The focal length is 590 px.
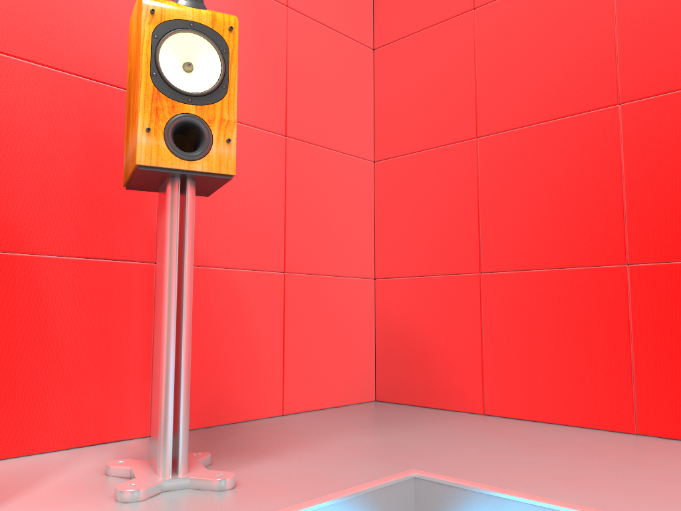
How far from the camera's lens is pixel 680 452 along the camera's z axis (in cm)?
151

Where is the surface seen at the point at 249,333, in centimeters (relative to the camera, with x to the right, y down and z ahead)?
(-31, 26, 198)

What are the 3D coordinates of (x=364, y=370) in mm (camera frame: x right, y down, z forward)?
(98, 465, 2379)

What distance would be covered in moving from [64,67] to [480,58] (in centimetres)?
142

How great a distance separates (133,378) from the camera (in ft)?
5.48

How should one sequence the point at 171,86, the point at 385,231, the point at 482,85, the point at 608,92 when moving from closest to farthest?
the point at 171,86, the point at 608,92, the point at 482,85, the point at 385,231

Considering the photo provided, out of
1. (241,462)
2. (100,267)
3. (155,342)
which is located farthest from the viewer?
(100,267)

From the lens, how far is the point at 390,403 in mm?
2355

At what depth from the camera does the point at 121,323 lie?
1656 mm

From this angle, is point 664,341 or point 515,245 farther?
point 515,245

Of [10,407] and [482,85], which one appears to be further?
[482,85]

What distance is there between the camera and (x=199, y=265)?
1.86 meters

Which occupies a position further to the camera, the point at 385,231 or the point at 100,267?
the point at 385,231

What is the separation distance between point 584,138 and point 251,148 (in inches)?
43.4

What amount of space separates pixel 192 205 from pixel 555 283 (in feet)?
4.05

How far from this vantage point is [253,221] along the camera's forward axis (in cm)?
202

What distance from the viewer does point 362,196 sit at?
2.44 m

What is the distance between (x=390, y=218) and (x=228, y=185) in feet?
2.47

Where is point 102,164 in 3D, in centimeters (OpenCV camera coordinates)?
(-67, -25, 165)

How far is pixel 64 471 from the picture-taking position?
4.31ft

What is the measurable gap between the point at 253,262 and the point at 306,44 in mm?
891

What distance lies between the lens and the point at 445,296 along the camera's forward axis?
2.22 meters

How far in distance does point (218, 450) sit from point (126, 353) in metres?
0.39
